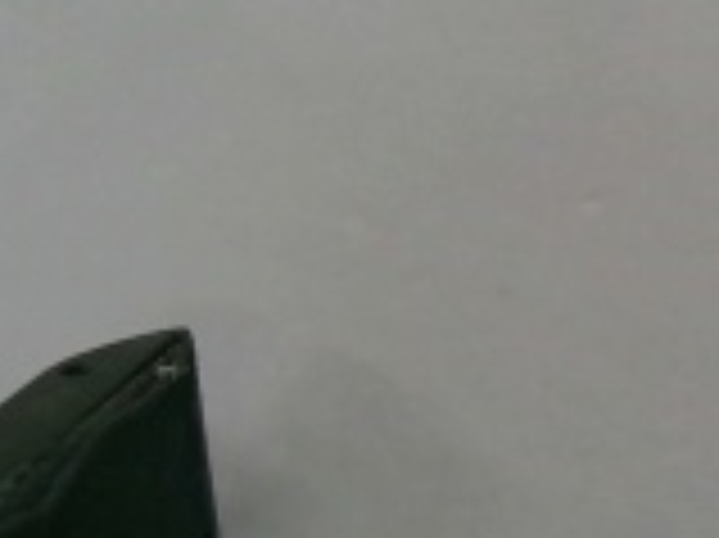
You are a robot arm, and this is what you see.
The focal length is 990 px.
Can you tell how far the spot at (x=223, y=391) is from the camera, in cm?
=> 11.5 cm
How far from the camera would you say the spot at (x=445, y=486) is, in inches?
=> 4.1 in
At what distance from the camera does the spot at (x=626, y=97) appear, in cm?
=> 12.3 cm
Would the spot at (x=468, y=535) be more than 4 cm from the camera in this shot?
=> yep
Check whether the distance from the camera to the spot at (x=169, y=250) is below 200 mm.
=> yep
